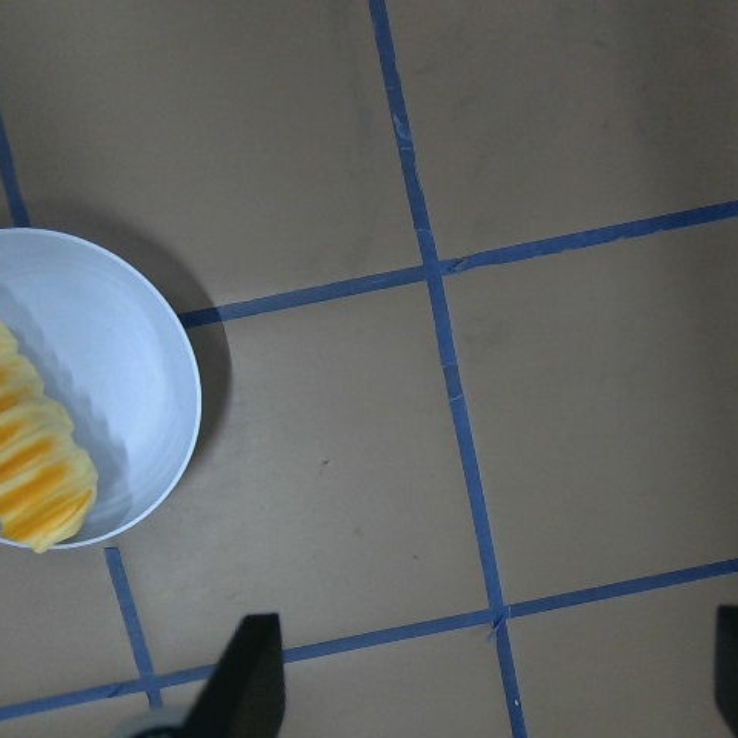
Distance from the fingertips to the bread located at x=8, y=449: 37 cm.
